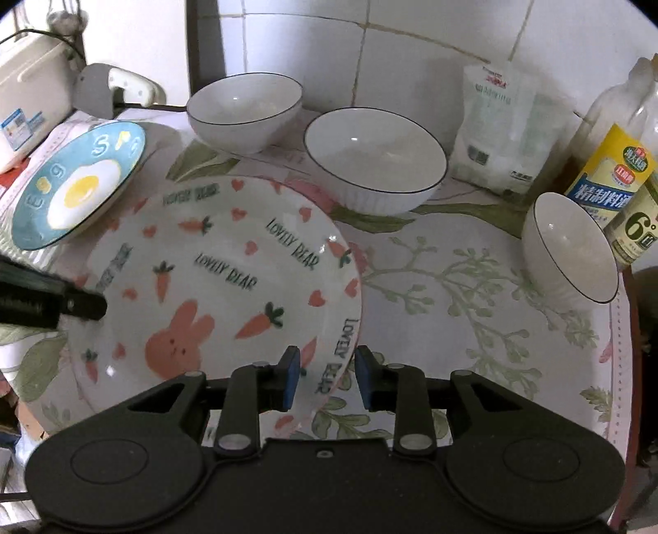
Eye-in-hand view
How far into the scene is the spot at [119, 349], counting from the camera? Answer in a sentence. The picture puts the spot at [119, 349] at a depth of 17 centimeters.
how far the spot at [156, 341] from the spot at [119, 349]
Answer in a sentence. The distance of the spot at [156, 341] from the spot at [119, 349] is about 3 centimeters.
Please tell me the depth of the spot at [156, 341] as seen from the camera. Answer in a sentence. The spot at [156, 341] sits 18 centimeters from the camera.
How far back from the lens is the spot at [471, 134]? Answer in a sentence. The estimated depth of the spot at [471, 134] from the camera is 24 centimeters.
